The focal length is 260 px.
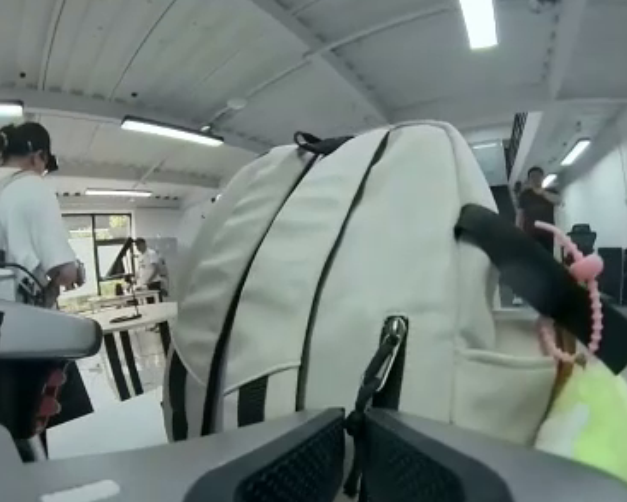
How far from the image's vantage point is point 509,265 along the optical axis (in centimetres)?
10.5

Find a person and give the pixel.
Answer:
(19, 217)

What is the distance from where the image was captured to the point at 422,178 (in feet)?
0.577

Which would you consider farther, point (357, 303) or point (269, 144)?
point (269, 144)

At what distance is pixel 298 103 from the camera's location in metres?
2.948

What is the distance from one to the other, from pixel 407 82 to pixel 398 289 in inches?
128.43

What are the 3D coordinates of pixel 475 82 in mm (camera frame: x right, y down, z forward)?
(1749, -2004, 2359)

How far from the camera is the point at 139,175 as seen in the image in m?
3.998

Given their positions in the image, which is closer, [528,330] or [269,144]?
[528,330]

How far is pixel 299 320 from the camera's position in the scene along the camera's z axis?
142 mm

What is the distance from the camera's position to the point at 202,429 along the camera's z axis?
0.168m

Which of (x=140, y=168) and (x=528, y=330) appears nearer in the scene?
(x=528, y=330)

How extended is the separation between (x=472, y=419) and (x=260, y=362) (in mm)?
116

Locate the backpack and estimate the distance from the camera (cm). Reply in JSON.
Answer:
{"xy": [330, 263], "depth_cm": 16.2}

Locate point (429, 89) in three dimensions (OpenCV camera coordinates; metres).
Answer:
(1.284, -1.954, 2.633)

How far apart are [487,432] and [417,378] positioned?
1.70 inches

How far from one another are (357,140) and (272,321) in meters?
0.216

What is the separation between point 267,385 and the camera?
0.130 meters

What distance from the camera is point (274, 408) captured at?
4.82 inches
